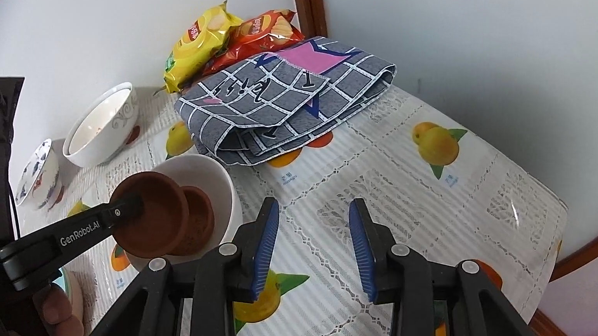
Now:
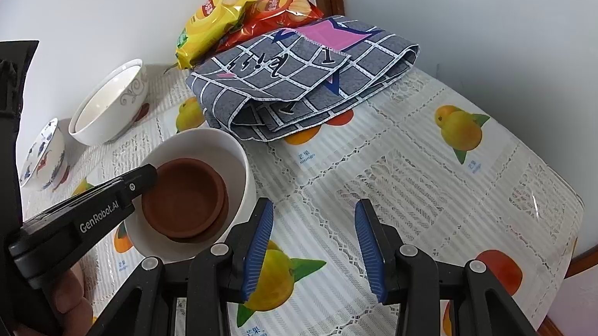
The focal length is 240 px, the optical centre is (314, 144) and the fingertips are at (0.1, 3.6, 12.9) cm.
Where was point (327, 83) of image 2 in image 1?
[307, 107]
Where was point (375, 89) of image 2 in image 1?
[353, 110]
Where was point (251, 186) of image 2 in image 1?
[237, 208]
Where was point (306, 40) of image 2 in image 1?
[287, 64]
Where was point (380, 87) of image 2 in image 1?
[358, 108]
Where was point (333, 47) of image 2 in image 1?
[313, 70]
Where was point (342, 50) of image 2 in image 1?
[322, 73]
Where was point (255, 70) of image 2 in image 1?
[239, 95]
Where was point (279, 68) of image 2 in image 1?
[262, 92]
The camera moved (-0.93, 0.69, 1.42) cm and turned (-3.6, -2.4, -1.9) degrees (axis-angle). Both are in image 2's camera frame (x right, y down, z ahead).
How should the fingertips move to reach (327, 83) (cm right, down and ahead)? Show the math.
Same point in image 1: (307, 107)
Lens distortion: small
Without the rotation = (307, 107) rotated by (3.6, 2.4, 1.9) degrees = (319, 91)
Parallax in x = 319 - 327 = -8 px, too small to triangulate
Estimated depth ≈ 26.7 cm
Right of the camera = (x - centre x) · depth / focal length = (327 - 314) · 26.7 / 240 = 1.4 cm
Down from the camera = (y - centre y) · depth / focal length = (83 - 144) · 26.7 / 240 = -6.8 cm
From the fingertips = (right, down, depth) - fingertips = (1.4, -6.8, 26.7) - (0.1, 3.6, 12.9) = (1.3, -10.4, 13.8) cm
Between the fingers? no
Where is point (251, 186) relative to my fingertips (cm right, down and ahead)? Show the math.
Same point in image 1: (237, 208)
Lens distortion: small
Without the rotation = (237, 208) rotated by (3.6, 2.4, 1.9) degrees = (247, 189)
Parallax in x = 247 - 251 = -4 px, too small to triangulate
Estimated depth ≈ 16.0 cm
Right of the camera ≈ -4.4 cm
Down from the camera ≈ 3.0 cm
From the fingertips = (right, down, depth) - fingertips = (-4.4, 3.0, 16.0) - (0.1, 3.6, 12.9) = (-4.5, -0.6, 3.1) cm
Between the fingers? no
